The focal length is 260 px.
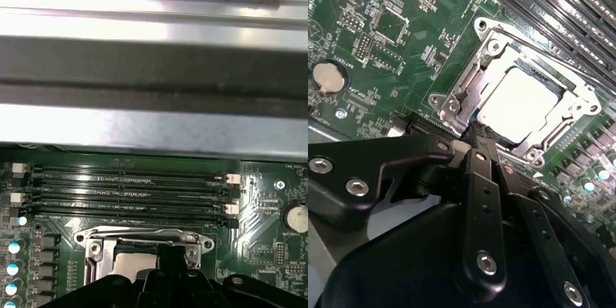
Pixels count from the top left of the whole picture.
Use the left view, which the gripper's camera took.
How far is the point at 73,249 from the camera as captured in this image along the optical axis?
0.188m

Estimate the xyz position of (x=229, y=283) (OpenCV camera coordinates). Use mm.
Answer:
(31, 54, 105)

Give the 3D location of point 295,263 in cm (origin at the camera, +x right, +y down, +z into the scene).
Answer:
(10.6, 8.1, 18.9)

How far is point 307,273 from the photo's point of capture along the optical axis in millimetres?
188

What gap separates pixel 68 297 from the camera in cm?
9.2

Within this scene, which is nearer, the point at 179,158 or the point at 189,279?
the point at 189,279

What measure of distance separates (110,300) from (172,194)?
101 mm

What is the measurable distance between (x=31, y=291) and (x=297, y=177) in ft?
0.705

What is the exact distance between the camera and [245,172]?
0.632 ft

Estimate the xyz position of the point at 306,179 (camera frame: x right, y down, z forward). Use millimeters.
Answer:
(115, 20, 193)

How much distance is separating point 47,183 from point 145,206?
0.242ft

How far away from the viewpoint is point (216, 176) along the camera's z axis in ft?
0.617

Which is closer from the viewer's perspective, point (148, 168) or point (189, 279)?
point (189, 279)

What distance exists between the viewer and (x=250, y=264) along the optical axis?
188 millimetres

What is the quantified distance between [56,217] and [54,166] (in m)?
0.038

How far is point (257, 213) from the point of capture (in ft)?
0.627

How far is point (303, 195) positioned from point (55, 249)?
18.9 centimetres

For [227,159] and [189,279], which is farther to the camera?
[227,159]

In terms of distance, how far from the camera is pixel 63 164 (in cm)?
19.1

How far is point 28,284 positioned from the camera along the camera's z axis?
7.31 inches

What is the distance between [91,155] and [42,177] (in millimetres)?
39
